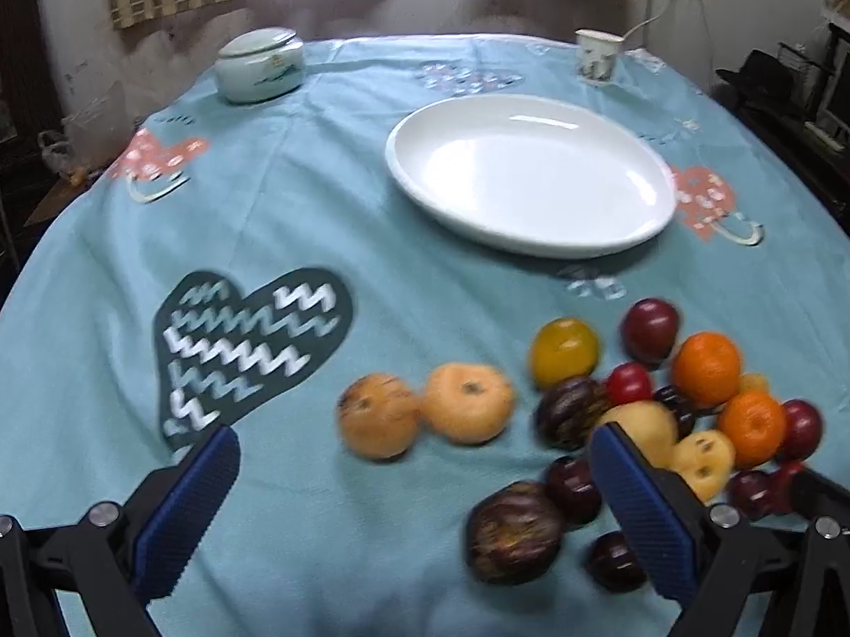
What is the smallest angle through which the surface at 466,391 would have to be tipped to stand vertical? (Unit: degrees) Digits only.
83
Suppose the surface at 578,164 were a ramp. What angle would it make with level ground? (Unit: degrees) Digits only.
3
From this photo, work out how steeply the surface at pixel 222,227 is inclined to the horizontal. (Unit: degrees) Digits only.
0
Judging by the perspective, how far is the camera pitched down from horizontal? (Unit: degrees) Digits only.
51
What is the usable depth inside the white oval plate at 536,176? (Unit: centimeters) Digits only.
2.9
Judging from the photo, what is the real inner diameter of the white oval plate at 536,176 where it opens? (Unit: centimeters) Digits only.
24.4
